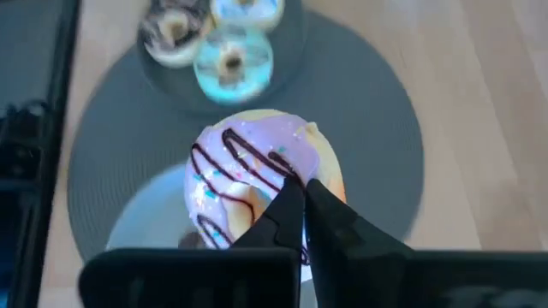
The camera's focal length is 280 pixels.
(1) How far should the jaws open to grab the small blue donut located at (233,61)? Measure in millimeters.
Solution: About 81 millimeters.
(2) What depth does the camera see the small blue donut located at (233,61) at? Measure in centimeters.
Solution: Roughly 27.9 centimeters.
